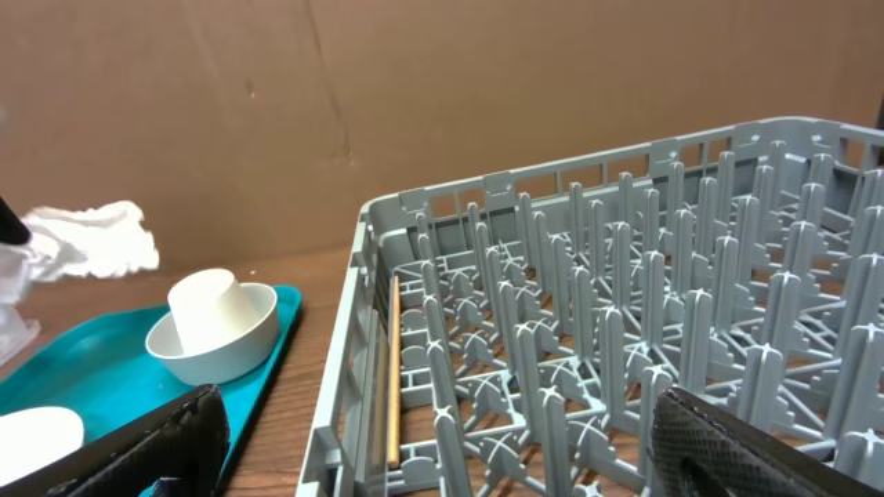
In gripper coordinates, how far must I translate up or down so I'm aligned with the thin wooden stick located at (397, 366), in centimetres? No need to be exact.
17 cm down
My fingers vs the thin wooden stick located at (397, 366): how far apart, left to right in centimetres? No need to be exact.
3 cm left
